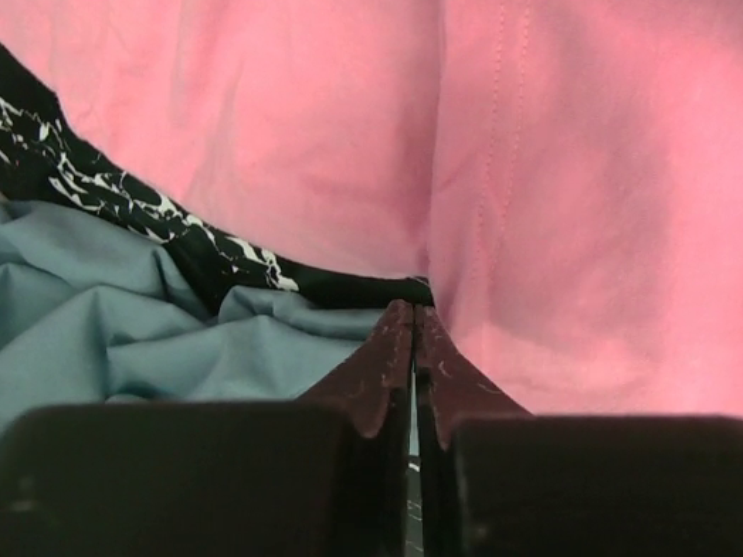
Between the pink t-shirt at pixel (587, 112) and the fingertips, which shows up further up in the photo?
In the photo, the pink t-shirt at pixel (587, 112) appears further up.

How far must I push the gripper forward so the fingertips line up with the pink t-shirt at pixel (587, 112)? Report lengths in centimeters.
Still 3.0 cm.

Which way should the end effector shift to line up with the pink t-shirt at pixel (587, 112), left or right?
Right, I think.

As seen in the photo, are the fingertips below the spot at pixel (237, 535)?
No.

